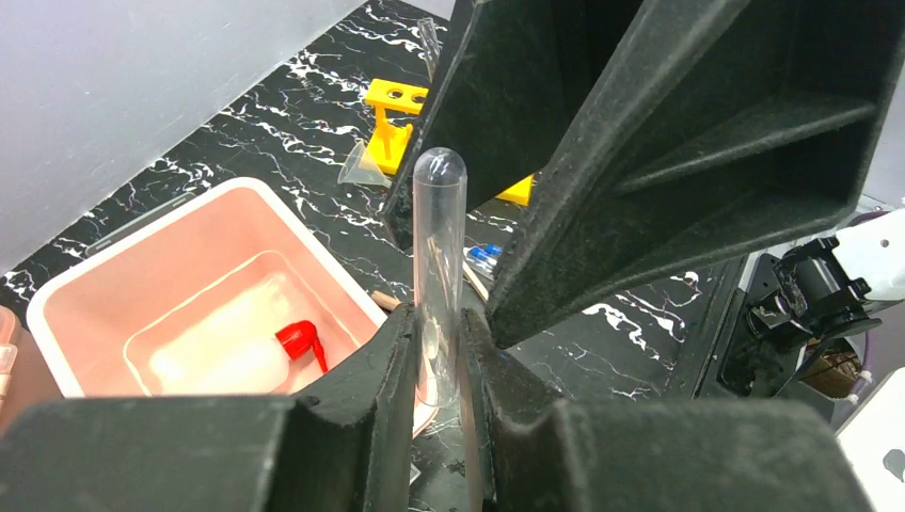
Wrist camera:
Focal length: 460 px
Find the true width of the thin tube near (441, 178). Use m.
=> 0.012
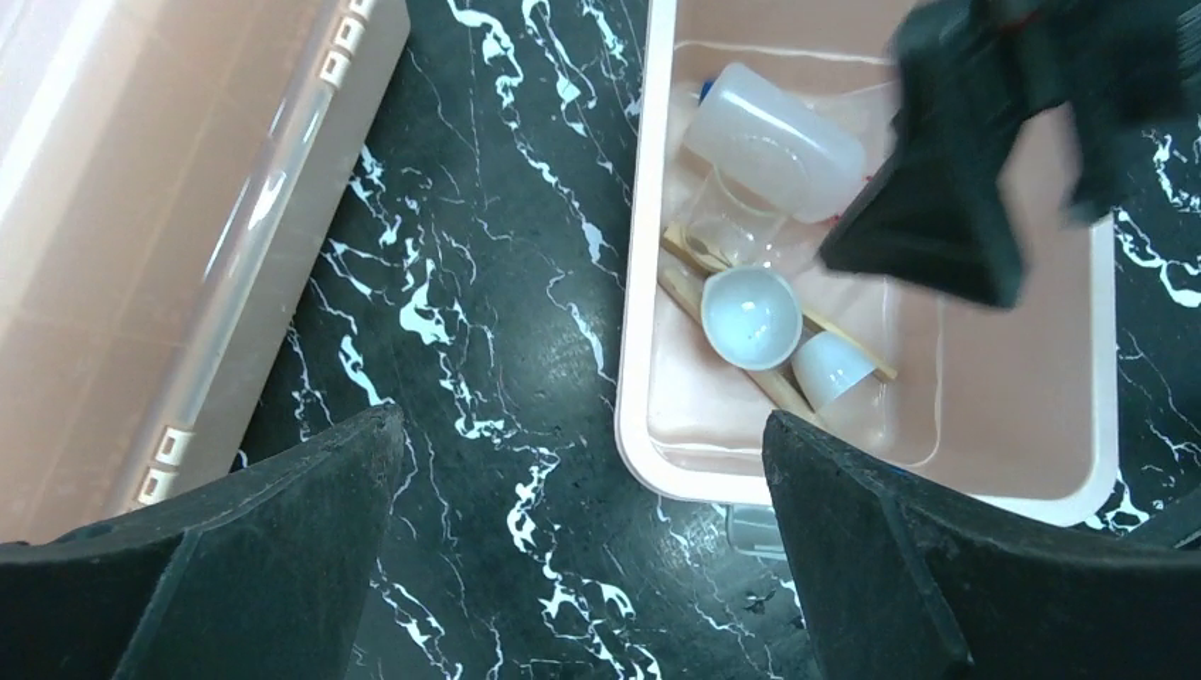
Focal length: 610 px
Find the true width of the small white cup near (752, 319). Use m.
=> 0.063
